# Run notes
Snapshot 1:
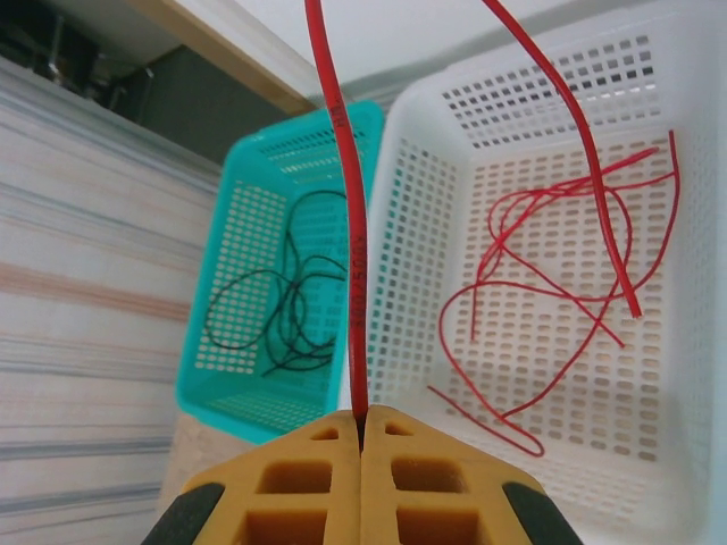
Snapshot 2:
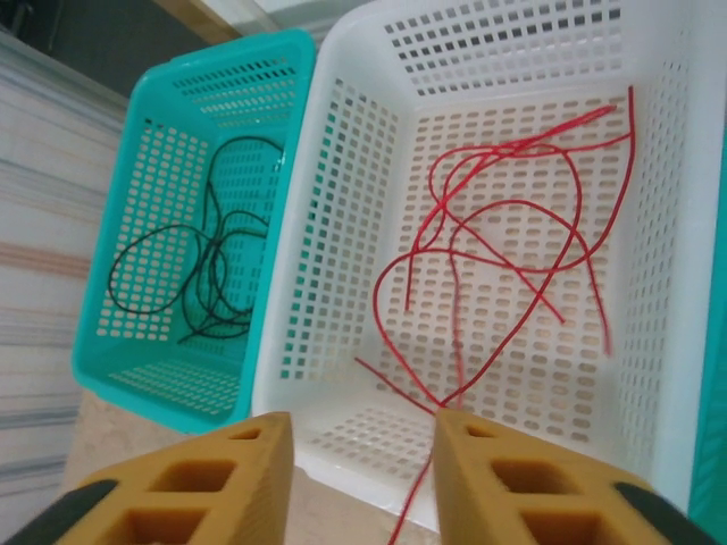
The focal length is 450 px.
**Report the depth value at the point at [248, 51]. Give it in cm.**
The point at [248, 51] appears at a camera distance of 41.5 cm.

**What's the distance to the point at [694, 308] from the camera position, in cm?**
The estimated depth of the point at [694, 308] from the camera is 20.3 cm.

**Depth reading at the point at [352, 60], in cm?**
Judging by eye, the point at [352, 60] is 37.2 cm from the camera.

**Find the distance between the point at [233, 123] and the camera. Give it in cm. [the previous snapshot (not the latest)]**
The camera is separated from the point at [233, 123] by 241.9 cm.

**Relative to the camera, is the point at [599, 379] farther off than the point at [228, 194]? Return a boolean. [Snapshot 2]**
false

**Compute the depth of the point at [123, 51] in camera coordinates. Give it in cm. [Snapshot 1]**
Judging by eye, the point at [123, 51] is 340.8 cm from the camera.

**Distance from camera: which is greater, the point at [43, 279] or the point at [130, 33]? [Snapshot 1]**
Between the point at [43, 279] and the point at [130, 33], the object deeper in the scene is the point at [130, 33].

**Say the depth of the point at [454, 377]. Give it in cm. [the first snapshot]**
From the lens, the point at [454, 377] is about 42.8 cm away.

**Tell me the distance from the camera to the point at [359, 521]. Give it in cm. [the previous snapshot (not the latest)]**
The camera depth at the point at [359, 521] is 5.6 cm.

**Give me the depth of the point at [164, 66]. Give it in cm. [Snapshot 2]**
The camera's distance to the point at [164, 66] comes out to 48.8 cm.

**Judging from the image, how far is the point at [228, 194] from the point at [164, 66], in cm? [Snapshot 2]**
The distance of the point at [228, 194] from the point at [164, 66] is about 15.4 cm.

